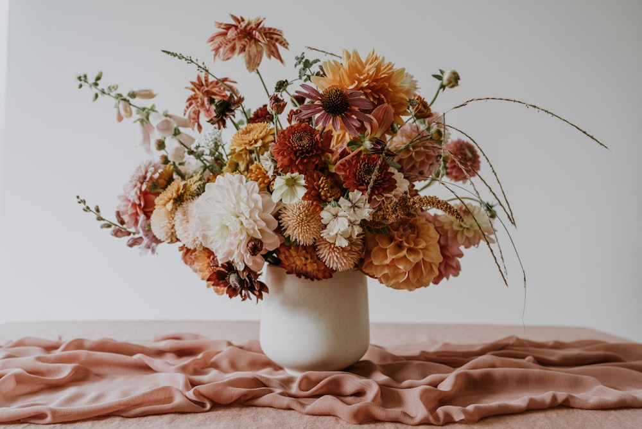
**Question:** Is the breadth of the white ceramic vase located at [315, 321] smaller than 7.4 cm? Answer yes or no.
**Answer:** No

**Question:** longest dimension the pink dahlia located at [140, 205]
**Answer:** Estimated 12.0 cm.

**Question:** If I drew a straight line from the flower arrangement located at [305, 173] to the white ceramic vase located at [315, 321], how long would it be?
**Answer:** Around 20.1 cm.

**Question:** how long is the flower arrangement located at [305, 173] actually, not in the image
**Answer:** About 63.4 cm, I think.

